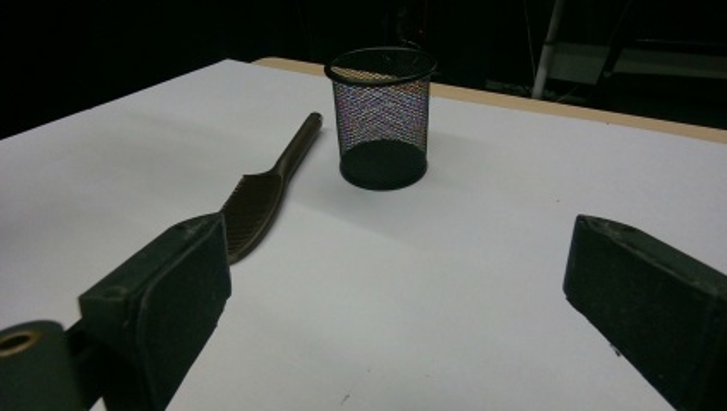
How far does the cup at x=391, y=136 extend at its longest?
Answer: I'd put the cup at x=391, y=136 at 12.4 cm.
From this photo, how wide is the cup at x=391, y=136?
Answer: It measures about 7.4 cm.
Please compute the straight-line distance between the cup at x=391, y=136 and the comb at x=251, y=208.
Answer: The distance is about 12.9 cm.
Looking at this photo, what's the depth of the comb at x=251, y=208?
Answer: Depth: 30.7 cm.
